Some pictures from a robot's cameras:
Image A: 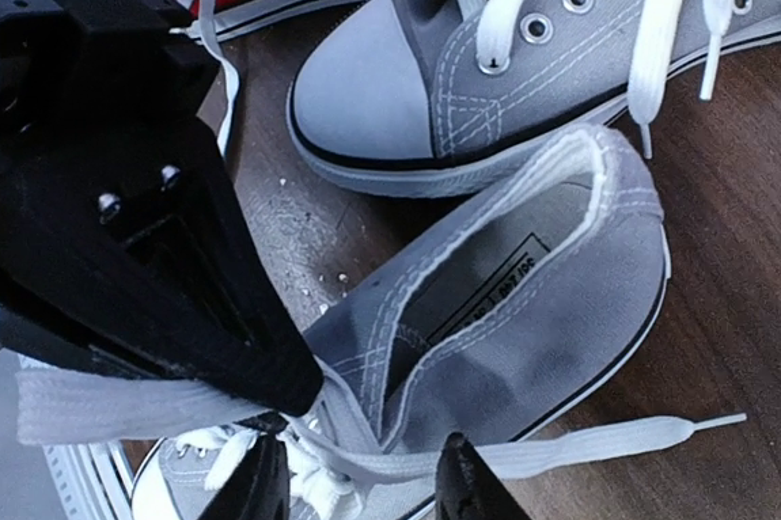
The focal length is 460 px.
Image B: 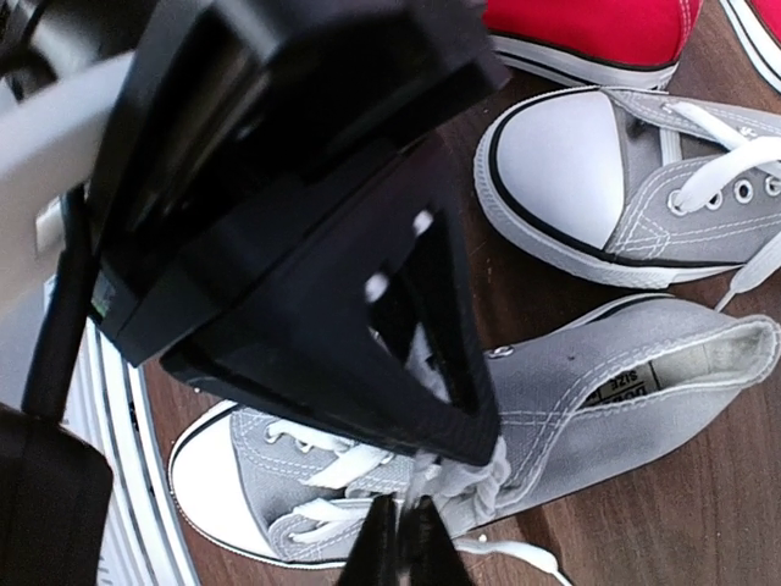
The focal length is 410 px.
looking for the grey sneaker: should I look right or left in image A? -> right
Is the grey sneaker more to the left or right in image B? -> right
